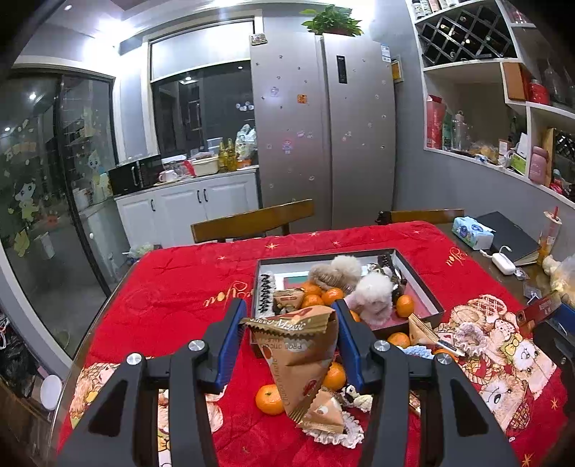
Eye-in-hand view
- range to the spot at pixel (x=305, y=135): 116 centimeters
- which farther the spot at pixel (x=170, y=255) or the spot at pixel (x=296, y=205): the spot at pixel (x=296, y=205)
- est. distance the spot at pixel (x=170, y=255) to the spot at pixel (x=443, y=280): 71 centimeters
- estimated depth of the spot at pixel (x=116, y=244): 168 centimeters
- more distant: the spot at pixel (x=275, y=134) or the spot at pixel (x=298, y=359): the spot at pixel (x=275, y=134)
